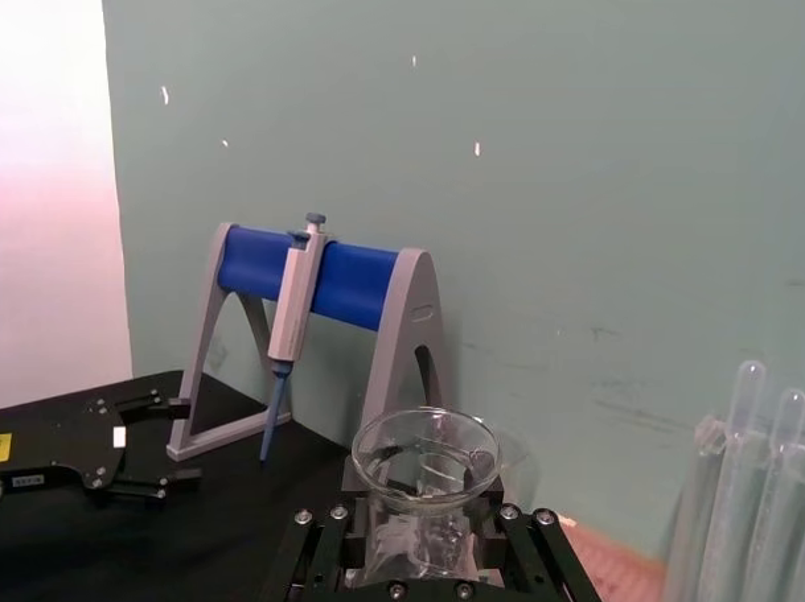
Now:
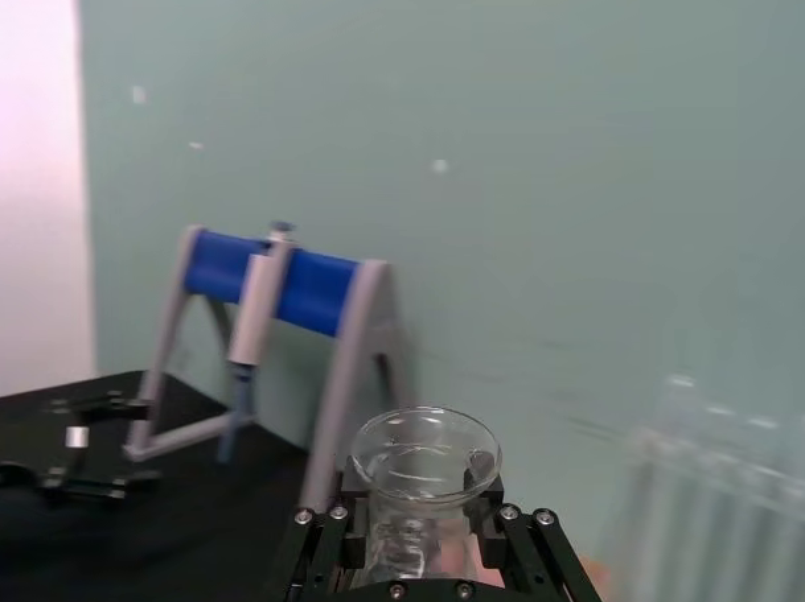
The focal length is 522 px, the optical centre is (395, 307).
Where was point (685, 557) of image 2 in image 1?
[758, 555]
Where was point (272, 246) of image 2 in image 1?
[306, 238]
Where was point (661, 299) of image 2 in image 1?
[724, 277]
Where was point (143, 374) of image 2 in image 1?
[182, 373]
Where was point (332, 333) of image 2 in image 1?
[370, 326]
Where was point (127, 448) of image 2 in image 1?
[168, 447]
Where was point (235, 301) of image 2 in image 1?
[272, 297]
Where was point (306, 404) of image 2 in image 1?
[343, 400]
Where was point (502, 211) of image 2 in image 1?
[545, 192]
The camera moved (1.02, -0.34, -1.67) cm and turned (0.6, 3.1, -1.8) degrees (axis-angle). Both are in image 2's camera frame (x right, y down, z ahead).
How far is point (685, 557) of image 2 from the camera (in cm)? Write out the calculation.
In image 1: (758, 555)
Lens distortion: small
With the camera's turn undone = (758, 555) rotated by (-0.6, -3.1, 1.8) degrees = (712, 564)
Parallax in x = 712 − 685 = 27 px
Pixels from centre = 712 − 395 = 317 px
Depth = (focal length × move right − pixels from centre × move ahead) / parallax = (522 × 1.02 − 317 × (-1.67)) / 27 = (532.44 − (-529.39)) / 27 = 1061.83 / 27 = 39.3 cm
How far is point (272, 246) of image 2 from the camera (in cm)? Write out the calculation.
In image 1: (306, 238)
Lens distortion: small
With the camera's turn undone = (306, 238) rotated by (-0.6, -3.1, 1.8) degrees = (279, 240)
Parallax in x = 279 − 272 = 7 px, too small to triangulate
Depth by eye ≈ 47.5 cm
